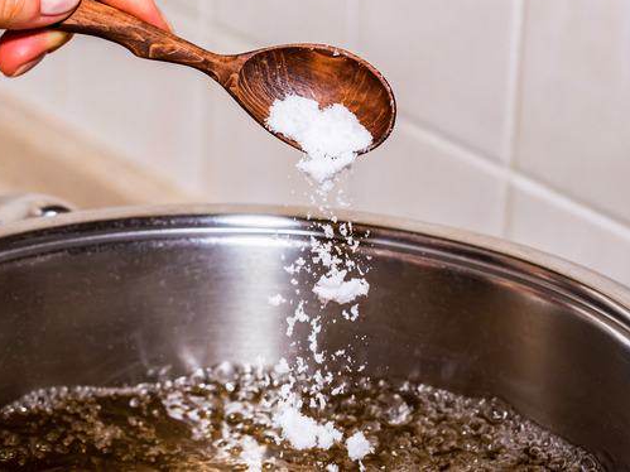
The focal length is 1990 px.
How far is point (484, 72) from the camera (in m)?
0.917
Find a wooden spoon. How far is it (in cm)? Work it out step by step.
Position in the image: (255, 68)
Edges: (53, 25), (394, 106)
Size in pixels = sqrt((394 - 53)^2 + (106 - 25)^2) = 350 px
Real size ≈ 13.0 cm
Depth = focal length * real size / size in pixels = 1990 * 13.0 / 350 = 73.9 cm
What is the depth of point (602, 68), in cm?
84.8
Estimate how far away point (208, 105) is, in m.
1.130
